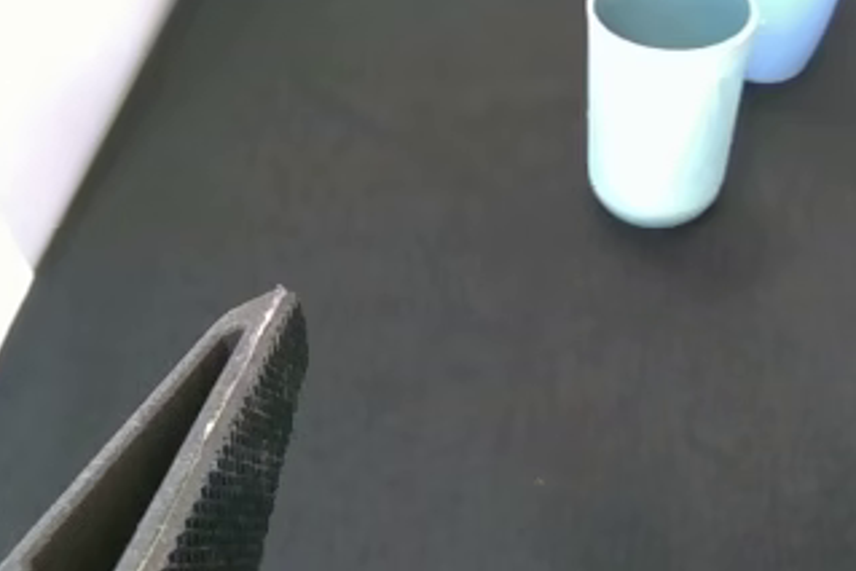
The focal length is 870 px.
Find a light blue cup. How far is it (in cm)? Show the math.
Position in the image: (669, 14)
Edges: (589, 95), (739, 95)
Apparent size = 739 - 589 = 150 px
Real size: about 6.4 cm
Distance from the camera = focal length * real size / apparent size = 870 * 6.4 / 150 = 37.1 cm
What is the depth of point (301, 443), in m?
0.346
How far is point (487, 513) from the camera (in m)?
0.324
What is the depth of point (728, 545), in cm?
31.3
